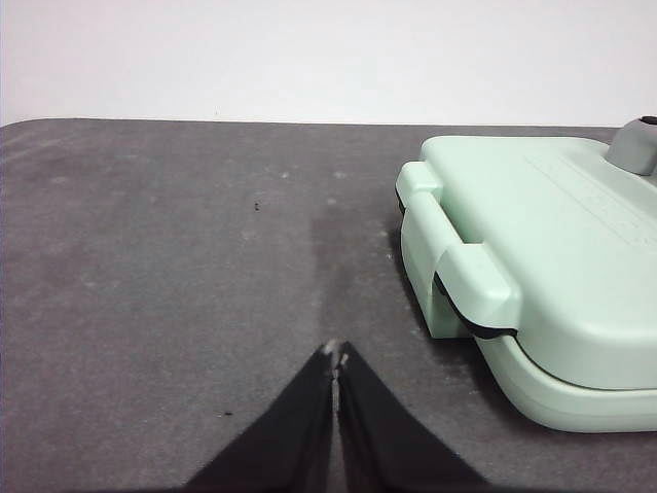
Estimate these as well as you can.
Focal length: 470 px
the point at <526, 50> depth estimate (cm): 69
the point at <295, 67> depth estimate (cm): 67
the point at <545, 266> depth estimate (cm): 23
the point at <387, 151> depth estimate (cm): 61
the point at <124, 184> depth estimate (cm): 49
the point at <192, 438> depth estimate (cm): 24
